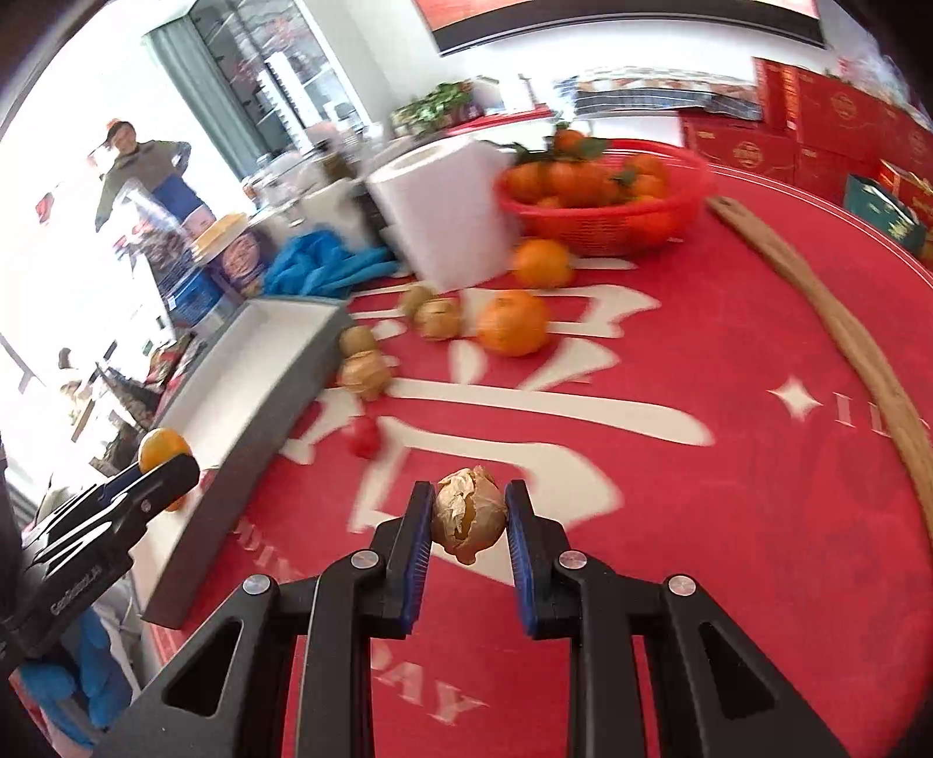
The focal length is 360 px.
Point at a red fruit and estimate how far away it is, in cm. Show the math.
Location: (364, 438)
Endpoints: (356, 417), (371, 459)
Size in the image = √((371 − 356)² + (459 − 417)²) = 45 px
Actual size ≈ 2.3 cm
Distance from the camera = focal length × actual size ÷ size in the image = 360 × 2.3 ÷ 45 = 18.4 cm
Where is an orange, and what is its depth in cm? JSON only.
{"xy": [542, 264], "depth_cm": 20.0}
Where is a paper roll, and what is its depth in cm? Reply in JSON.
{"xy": [435, 196], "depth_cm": 20.1}
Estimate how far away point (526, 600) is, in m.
0.068
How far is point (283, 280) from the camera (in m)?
0.319
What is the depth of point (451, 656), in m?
0.114
